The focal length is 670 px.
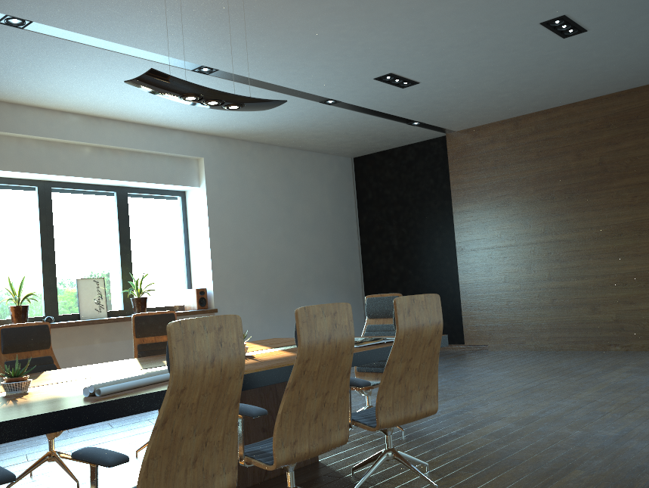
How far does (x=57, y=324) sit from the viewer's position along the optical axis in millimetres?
8013

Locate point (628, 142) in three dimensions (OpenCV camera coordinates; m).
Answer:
(4.33, -1.44, 9.69)

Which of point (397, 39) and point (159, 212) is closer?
point (397, 39)

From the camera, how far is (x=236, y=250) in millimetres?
10463

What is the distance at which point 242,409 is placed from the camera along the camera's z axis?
121 inches

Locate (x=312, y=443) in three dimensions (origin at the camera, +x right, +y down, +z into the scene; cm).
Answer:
(-6, 97, 322)

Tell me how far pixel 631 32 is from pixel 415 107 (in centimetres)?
308

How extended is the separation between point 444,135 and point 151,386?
30.7 ft

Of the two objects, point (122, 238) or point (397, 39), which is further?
point (122, 238)

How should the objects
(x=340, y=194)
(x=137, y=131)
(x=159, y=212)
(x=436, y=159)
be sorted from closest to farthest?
1. (x=137, y=131)
2. (x=159, y=212)
3. (x=436, y=159)
4. (x=340, y=194)

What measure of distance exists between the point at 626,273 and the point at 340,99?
479 centimetres

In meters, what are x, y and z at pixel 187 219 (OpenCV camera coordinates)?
(-2.14, -0.39, 10.41)

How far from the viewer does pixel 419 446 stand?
491 cm

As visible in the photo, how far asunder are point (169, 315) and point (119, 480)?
1.59 meters

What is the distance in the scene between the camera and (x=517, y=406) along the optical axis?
20.1ft

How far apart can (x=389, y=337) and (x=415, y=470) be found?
4.64 ft

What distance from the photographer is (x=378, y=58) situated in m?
7.51

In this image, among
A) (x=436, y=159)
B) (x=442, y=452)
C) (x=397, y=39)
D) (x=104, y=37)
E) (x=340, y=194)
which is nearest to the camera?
(x=442, y=452)

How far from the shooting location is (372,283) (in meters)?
12.7

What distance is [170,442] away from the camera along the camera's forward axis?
2396 millimetres

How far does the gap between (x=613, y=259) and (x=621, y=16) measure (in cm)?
404

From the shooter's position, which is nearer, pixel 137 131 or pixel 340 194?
pixel 137 131

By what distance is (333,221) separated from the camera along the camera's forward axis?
1239cm
